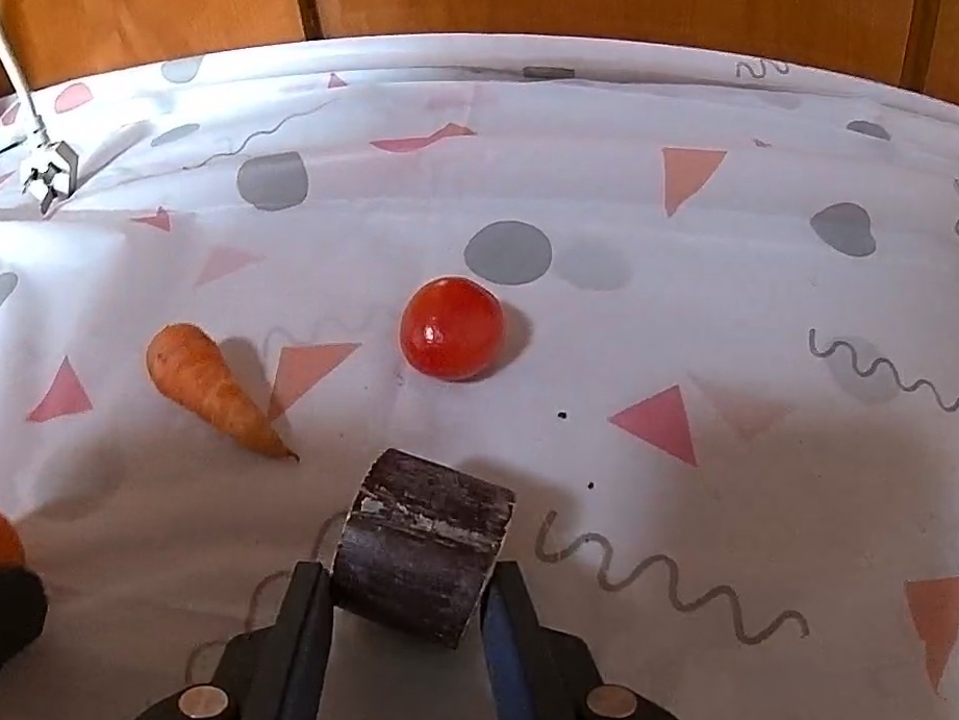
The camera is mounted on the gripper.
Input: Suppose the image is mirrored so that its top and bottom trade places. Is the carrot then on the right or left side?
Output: left
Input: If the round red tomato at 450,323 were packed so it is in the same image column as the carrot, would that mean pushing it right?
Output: no
